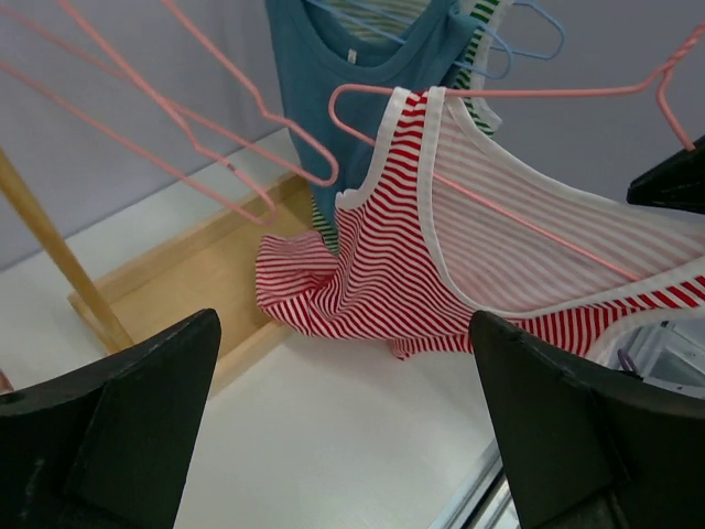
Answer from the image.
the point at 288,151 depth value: 35.4 inches
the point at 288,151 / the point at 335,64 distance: 14.4 inches
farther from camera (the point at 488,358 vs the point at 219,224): the point at 219,224
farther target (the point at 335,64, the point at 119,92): the point at 119,92
